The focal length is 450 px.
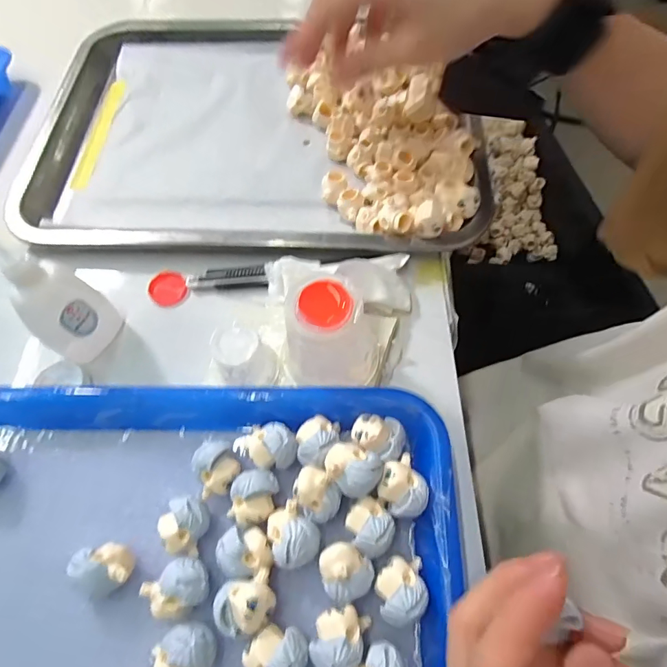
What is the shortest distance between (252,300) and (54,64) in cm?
45.6

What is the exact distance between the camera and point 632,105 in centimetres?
27.4

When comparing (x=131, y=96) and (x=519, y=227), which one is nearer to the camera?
(x=131, y=96)

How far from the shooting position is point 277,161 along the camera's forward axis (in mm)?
367

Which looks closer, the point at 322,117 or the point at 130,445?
the point at 130,445

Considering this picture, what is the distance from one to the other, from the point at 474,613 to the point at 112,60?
0.52 m

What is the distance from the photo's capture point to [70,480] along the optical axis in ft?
0.82

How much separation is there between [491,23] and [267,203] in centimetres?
18.4

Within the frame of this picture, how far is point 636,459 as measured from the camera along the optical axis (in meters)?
0.22

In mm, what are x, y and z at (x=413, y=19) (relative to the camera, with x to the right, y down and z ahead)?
(44, -172, 252)

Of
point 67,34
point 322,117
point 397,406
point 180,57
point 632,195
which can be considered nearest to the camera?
point 397,406

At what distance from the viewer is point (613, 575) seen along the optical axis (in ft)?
0.74

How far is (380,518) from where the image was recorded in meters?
0.22

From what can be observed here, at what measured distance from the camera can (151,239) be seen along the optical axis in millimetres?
310

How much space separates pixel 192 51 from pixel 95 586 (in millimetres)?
441

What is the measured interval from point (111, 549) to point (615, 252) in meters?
0.41

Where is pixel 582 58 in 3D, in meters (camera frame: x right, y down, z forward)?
(0.140, -0.155, 0.258)

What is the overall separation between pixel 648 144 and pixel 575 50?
3.38 inches

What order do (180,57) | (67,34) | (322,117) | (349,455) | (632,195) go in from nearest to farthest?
1. (349,455)
2. (632,195)
3. (322,117)
4. (180,57)
5. (67,34)

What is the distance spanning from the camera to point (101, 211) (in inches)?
13.87

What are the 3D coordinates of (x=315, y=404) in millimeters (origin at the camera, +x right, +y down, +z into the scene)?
(-10, 40, 249)

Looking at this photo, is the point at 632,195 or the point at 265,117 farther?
the point at 265,117

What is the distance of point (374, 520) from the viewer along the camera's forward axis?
8.46 inches
